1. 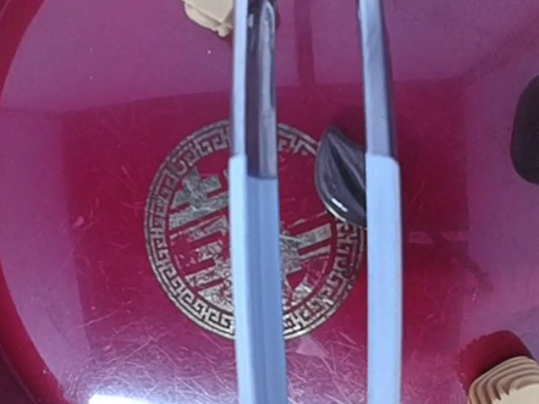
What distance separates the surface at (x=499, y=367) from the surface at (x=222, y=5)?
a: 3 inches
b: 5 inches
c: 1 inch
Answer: b
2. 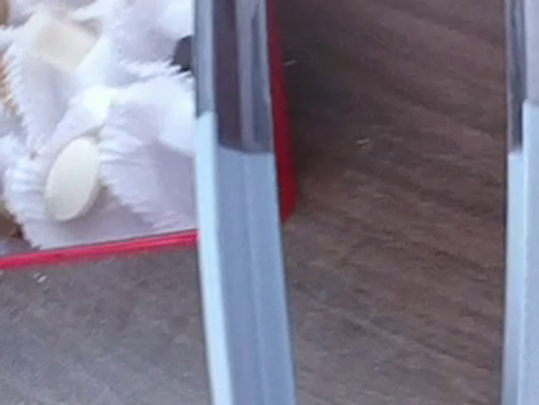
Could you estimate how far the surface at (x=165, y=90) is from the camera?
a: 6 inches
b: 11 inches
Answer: b
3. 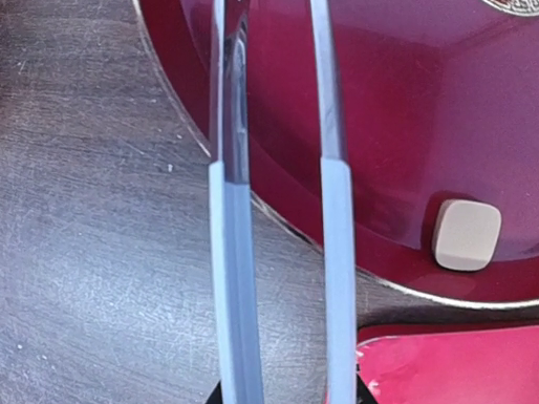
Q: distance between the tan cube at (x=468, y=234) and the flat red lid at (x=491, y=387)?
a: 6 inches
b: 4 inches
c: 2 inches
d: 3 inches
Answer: b
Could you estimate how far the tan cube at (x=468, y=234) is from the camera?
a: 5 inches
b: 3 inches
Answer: a
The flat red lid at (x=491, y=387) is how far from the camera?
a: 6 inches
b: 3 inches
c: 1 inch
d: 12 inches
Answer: a
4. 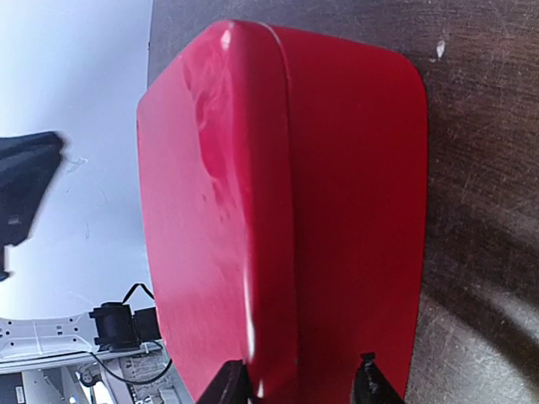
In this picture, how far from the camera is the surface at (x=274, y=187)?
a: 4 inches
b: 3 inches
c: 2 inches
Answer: b
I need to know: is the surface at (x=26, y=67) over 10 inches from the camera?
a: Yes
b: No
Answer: a
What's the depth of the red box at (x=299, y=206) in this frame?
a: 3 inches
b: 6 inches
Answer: a
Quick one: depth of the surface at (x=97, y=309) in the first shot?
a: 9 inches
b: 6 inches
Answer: b
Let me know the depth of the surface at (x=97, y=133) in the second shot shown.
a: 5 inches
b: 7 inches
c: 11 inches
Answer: c
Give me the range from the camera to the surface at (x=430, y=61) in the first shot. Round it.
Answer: 4 inches
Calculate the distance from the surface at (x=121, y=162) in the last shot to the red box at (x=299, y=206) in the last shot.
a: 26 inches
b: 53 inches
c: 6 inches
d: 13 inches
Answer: a
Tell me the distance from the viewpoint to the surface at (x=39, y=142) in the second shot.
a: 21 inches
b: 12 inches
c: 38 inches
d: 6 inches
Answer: b
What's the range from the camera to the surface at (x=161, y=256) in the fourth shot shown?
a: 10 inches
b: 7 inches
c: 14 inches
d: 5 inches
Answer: b
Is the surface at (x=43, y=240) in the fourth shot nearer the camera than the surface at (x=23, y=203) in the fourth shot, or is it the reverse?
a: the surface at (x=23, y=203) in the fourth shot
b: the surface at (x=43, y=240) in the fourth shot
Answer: a
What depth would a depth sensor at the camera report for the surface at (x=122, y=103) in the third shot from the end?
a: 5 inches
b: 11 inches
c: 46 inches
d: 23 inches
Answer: b
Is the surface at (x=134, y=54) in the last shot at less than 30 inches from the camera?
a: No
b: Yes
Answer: b
